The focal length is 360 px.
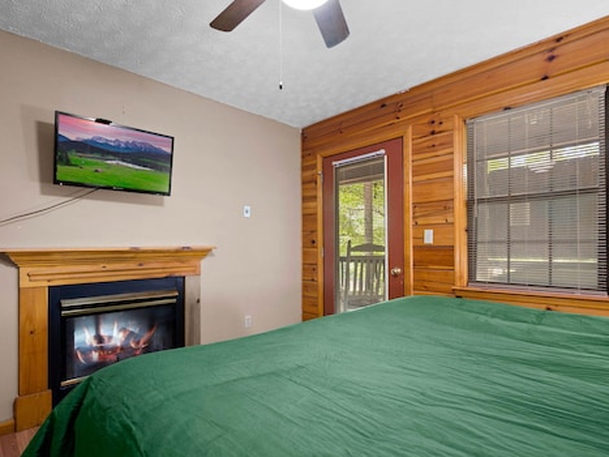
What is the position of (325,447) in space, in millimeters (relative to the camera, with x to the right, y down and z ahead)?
(36, 387, 611)

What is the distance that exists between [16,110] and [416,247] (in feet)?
10.1

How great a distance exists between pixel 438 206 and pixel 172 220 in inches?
87.2

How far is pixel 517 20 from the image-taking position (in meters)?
2.31

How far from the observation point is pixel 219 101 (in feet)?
10.9

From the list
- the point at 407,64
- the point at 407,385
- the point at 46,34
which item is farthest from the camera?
the point at 407,64

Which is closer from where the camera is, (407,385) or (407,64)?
(407,385)

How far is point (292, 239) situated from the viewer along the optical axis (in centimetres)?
397

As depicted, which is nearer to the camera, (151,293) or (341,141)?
(151,293)

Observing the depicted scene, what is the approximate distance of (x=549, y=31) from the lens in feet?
8.01

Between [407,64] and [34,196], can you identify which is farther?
[407,64]

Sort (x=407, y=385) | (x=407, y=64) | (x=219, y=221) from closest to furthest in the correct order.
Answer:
(x=407, y=385)
(x=407, y=64)
(x=219, y=221)

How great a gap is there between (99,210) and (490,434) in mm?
2725

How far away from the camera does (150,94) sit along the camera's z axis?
113 inches

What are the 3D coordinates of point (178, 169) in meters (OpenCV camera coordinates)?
(-1.09, -0.50, 3.02)

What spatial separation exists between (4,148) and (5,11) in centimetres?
78

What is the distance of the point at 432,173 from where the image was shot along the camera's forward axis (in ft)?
9.96

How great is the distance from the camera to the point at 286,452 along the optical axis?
23.4 inches

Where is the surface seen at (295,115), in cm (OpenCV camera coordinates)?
(-10, -115, 373)

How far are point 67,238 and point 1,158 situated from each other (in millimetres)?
609

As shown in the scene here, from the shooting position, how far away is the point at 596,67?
2.36 m

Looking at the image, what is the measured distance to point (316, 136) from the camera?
396 cm

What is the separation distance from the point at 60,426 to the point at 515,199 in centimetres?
290
